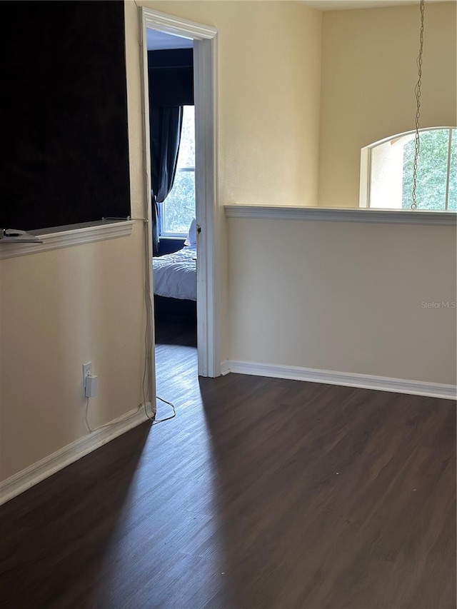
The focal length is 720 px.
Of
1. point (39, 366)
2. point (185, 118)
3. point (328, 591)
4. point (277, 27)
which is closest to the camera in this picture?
point (328, 591)

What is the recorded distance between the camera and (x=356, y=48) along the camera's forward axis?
597 cm

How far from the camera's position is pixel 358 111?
610 cm

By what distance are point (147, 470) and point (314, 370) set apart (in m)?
1.55

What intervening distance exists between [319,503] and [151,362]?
1.36 m

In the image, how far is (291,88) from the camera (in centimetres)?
541

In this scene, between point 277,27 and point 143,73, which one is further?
point 277,27

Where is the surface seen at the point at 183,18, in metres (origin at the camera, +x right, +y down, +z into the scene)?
(-0.25, -1.55, 3.92)

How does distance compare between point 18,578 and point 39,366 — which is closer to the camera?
point 18,578

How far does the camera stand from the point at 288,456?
3426mm

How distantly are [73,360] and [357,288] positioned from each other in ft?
5.93

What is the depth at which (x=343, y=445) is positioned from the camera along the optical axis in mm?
3541

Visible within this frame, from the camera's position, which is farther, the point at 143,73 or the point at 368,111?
the point at 368,111

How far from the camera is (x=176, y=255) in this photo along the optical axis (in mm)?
6516

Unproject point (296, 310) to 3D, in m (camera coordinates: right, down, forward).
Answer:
(0.43, 0.04, 4.52)

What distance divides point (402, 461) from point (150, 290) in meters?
1.56

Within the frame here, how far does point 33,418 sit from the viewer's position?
3.14 metres

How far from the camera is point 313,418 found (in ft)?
12.8

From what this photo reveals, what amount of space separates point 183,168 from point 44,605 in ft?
19.6

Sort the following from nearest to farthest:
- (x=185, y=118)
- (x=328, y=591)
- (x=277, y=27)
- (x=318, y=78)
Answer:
1. (x=328, y=591)
2. (x=277, y=27)
3. (x=318, y=78)
4. (x=185, y=118)

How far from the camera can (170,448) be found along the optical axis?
355 centimetres

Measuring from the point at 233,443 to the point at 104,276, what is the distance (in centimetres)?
104

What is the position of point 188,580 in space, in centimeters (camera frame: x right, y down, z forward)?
(-13, 93, 244)
